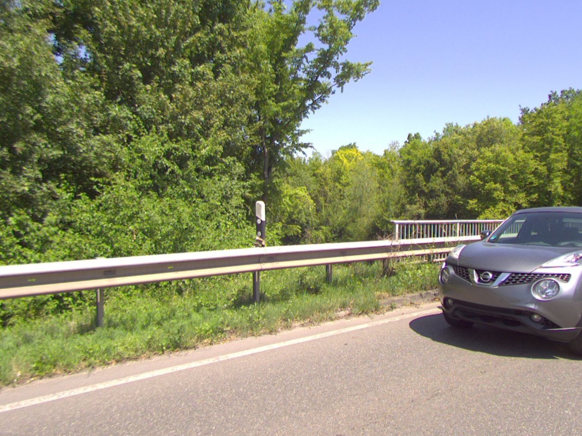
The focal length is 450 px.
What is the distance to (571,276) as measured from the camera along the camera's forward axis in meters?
4.45

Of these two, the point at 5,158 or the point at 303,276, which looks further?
the point at 5,158

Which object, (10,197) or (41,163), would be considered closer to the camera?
(10,197)

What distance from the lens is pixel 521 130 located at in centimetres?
4655

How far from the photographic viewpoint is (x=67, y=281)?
175 inches

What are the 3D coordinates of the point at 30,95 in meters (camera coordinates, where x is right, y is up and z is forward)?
(-3.94, 1.80, 6.91)

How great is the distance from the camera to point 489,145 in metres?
44.2

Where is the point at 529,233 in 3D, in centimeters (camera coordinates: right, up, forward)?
(364, -23, 665)

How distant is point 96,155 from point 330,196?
56.3m

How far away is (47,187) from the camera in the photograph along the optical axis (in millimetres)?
8617

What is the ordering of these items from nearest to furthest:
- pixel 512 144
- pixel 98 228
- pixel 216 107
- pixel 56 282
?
1. pixel 56 282
2. pixel 98 228
3. pixel 216 107
4. pixel 512 144

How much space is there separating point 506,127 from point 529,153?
4.92 metres

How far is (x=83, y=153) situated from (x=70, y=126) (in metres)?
0.77

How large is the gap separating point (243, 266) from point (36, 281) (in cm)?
220

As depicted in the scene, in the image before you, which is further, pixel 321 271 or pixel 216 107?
pixel 216 107

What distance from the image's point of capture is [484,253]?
5.14 m

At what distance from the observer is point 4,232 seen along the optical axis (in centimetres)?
619

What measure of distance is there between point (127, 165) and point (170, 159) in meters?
1.08

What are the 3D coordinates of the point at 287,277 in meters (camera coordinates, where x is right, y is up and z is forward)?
(-0.05, -0.94, 7.40)

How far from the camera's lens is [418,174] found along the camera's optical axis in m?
48.3

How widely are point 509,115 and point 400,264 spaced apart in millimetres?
55742

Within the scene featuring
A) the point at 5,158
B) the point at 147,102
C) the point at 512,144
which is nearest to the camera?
the point at 5,158

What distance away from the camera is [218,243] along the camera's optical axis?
8.46m
